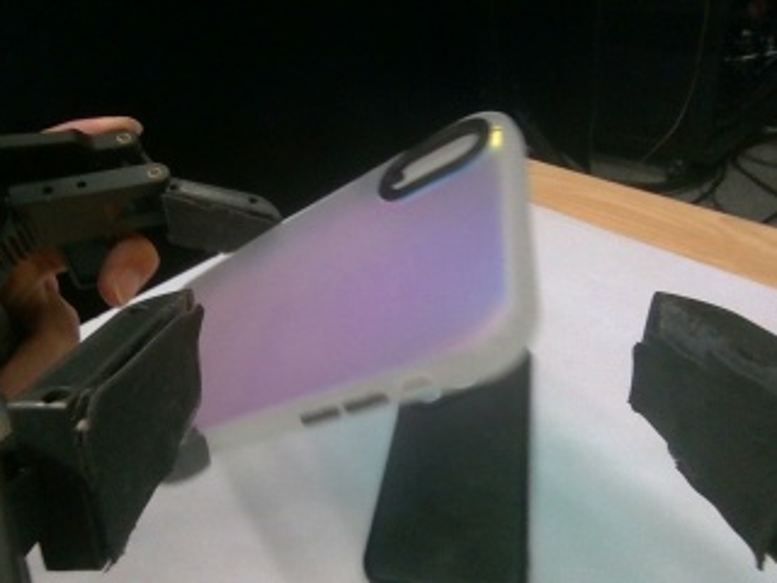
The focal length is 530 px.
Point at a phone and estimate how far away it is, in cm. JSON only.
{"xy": [450, 484], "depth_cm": 27.8}
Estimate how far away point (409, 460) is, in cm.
29.5
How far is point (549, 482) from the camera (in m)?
0.28
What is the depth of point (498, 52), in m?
1.42
